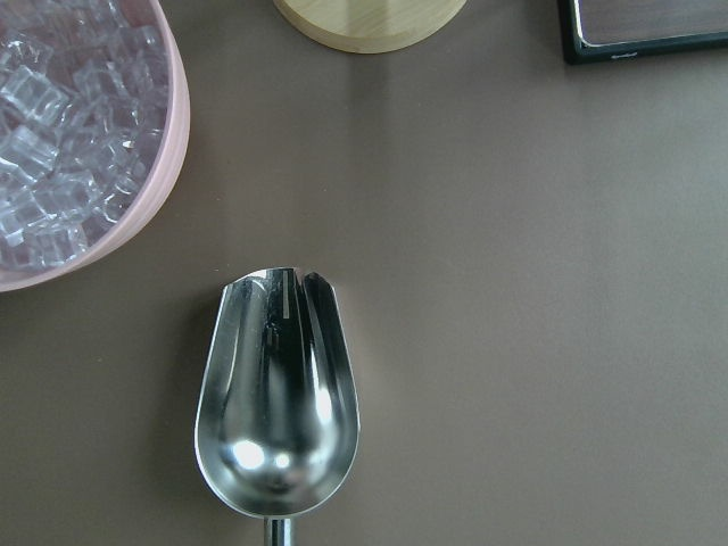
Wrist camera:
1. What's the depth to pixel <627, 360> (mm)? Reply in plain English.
Approximately 337 millimeters.
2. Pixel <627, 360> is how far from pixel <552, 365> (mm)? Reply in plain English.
roughly 48 millimeters
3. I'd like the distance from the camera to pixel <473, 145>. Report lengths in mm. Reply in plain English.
Its depth is about 342 millimeters.
